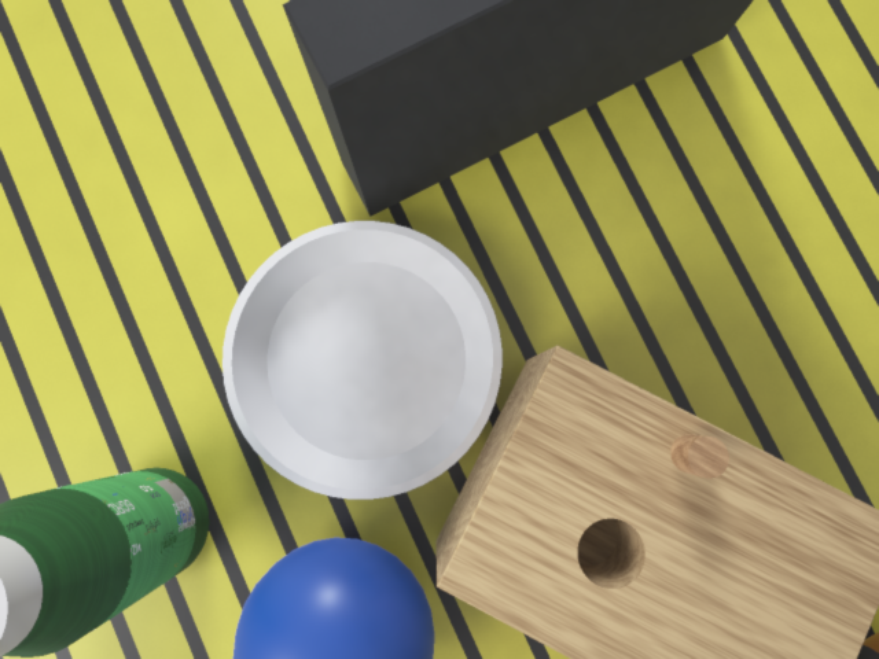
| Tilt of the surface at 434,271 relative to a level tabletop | 55° |
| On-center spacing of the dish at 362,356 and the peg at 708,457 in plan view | 0.11 m |
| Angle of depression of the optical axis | 83° |
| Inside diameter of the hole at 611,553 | 0.02 m |
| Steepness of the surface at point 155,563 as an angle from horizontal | 90° |
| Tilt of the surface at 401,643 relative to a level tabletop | 49° |
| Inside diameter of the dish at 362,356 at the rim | 0.10 m |
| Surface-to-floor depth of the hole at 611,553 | 0.03 m |
